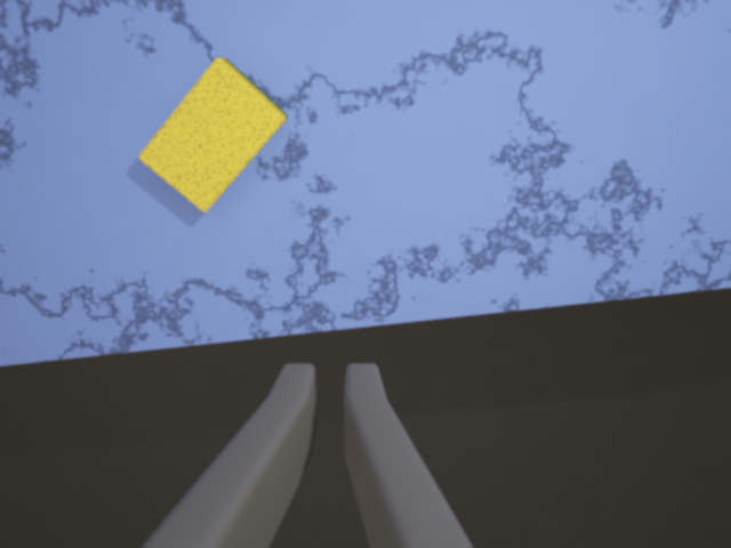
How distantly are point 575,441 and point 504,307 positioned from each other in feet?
3.145

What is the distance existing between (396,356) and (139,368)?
0.564 m

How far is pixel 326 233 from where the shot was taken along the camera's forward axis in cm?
47.7

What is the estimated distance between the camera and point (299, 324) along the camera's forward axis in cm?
50.8

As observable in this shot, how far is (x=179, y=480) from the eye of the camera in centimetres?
132.3

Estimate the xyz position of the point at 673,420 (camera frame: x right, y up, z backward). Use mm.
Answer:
(722, -344, -1298)

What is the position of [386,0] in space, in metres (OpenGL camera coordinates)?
(0.016, 0.205, -0.414)

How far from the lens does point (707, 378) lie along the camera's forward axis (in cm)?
125.9

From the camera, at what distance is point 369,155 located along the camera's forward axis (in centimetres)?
45.5

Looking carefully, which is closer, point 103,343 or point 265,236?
point 265,236

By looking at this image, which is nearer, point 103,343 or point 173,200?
point 173,200

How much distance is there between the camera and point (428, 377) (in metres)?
1.240

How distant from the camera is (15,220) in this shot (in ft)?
1.531

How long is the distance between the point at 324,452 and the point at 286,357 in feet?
0.875

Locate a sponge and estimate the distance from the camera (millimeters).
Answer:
(213,135), 421 millimeters

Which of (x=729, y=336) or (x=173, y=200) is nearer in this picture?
(x=173, y=200)

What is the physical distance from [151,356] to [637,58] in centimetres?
108.5

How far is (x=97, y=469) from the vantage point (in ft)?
4.284
